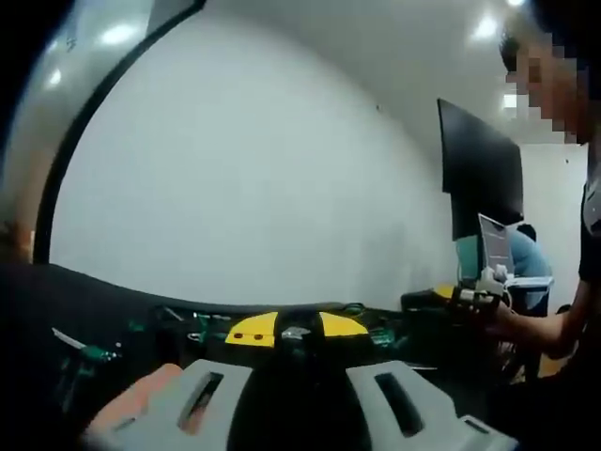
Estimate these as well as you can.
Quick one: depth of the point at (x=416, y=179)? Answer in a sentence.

The point at (x=416, y=179) is at a depth of 1.67 meters.

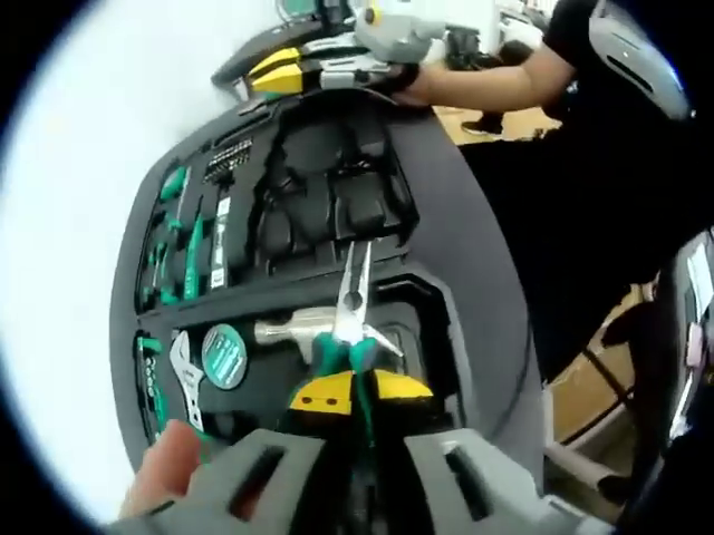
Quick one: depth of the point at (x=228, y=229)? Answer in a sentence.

The point at (x=228, y=229) is at a depth of 0.21 meters.

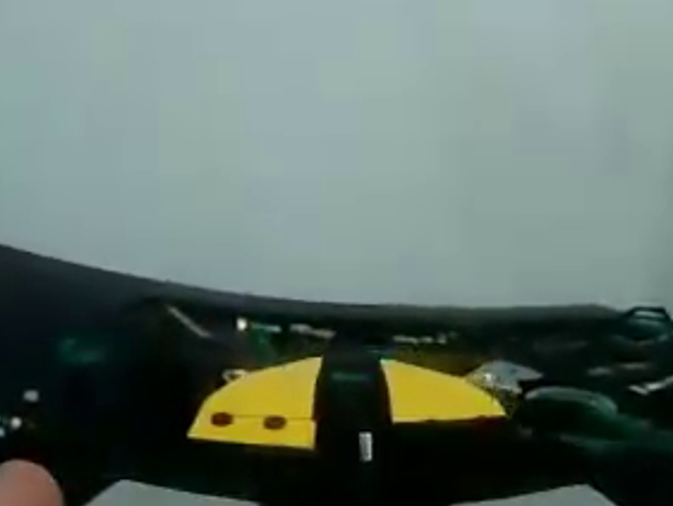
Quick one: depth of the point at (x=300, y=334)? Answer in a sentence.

The point at (x=300, y=334) is at a depth of 0.36 meters.

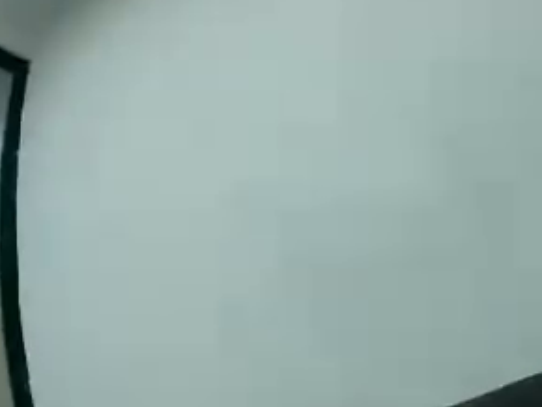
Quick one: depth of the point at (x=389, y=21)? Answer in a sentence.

The point at (x=389, y=21) is at a depth of 0.74 meters.

